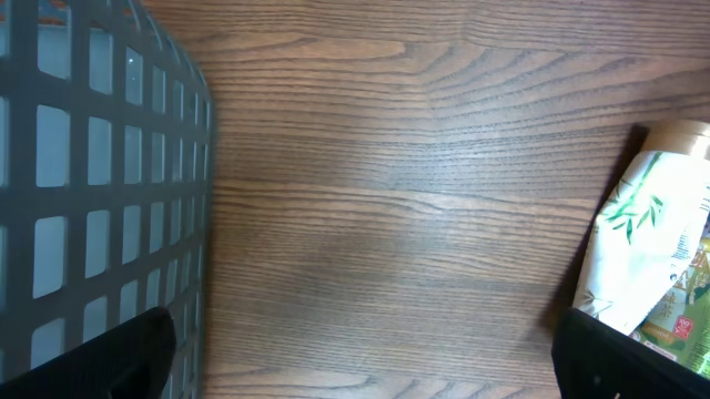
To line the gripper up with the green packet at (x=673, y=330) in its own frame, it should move 23.9 cm right and 13.4 cm down.
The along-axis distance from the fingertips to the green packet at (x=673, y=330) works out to 12.8 cm.
